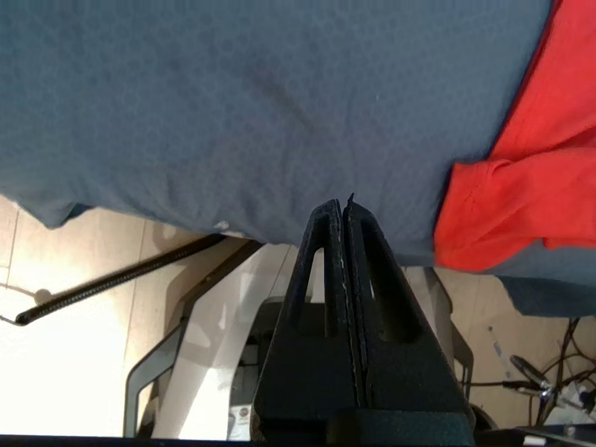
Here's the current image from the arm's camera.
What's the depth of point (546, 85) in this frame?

26.9 centimetres.

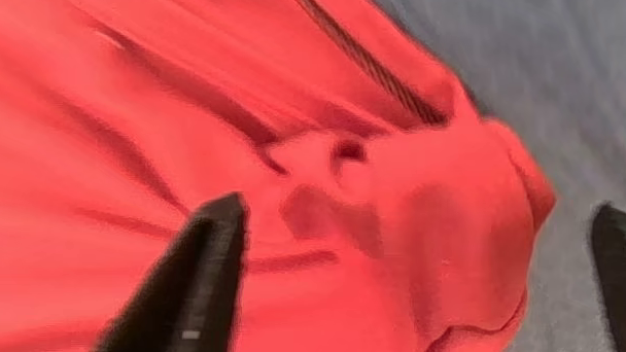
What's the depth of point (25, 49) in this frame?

17.1 centimetres.

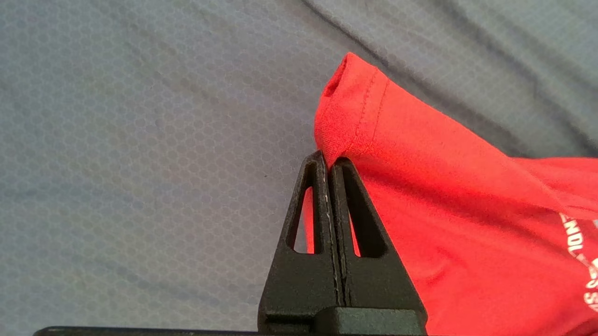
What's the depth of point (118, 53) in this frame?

22.1 centimetres.

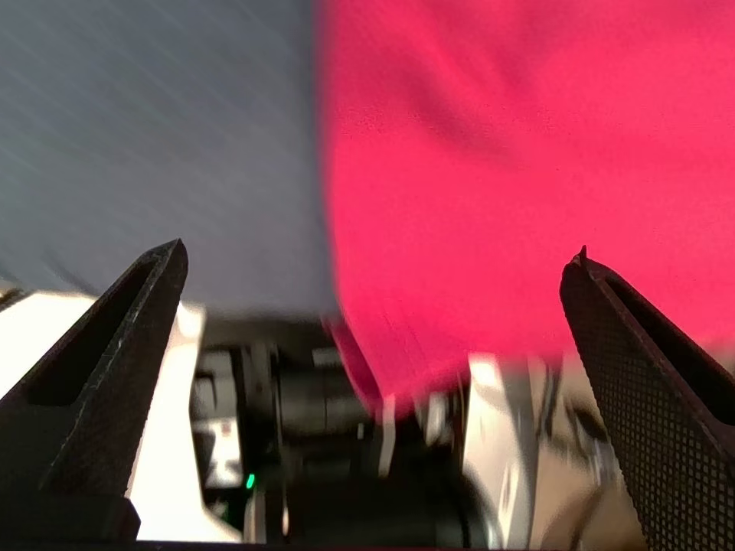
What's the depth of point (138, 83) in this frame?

12.4 centimetres.

